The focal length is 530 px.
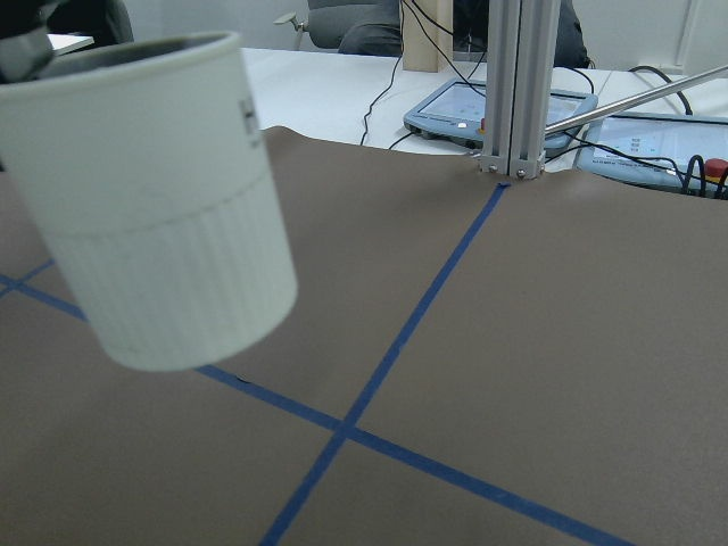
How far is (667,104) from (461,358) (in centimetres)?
82.0

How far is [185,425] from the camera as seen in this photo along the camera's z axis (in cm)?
37.6

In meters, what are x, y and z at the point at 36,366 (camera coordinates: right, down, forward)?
(-0.274, 0.080, 0.438)

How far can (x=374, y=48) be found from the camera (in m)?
1.421

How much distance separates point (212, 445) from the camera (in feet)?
1.183

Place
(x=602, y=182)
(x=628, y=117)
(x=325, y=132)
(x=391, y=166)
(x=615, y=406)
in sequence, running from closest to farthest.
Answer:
(x=615, y=406) < (x=602, y=182) < (x=391, y=166) < (x=628, y=117) < (x=325, y=132)

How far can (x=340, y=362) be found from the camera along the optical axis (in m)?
0.410

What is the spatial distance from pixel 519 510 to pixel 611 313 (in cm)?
19.2

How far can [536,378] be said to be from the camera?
0.381 metres

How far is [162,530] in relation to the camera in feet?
1.036

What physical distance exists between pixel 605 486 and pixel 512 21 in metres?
0.420

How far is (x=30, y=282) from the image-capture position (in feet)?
1.763

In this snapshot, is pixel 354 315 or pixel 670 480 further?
pixel 354 315

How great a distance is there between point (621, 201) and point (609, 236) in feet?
0.224

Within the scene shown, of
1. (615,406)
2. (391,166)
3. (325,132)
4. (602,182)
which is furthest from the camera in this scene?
(325,132)

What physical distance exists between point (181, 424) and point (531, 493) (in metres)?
0.241

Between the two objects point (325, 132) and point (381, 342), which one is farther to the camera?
point (325, 132)

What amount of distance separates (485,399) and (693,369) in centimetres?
15.0

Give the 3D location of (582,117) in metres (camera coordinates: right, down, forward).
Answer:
(0.351, -0.247, 0.847)

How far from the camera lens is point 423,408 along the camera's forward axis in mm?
368

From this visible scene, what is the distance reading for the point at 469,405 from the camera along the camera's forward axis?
367 millimetres

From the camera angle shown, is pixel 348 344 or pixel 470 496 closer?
pixel 470 496

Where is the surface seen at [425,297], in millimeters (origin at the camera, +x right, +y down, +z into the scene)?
(53, 23, 461)
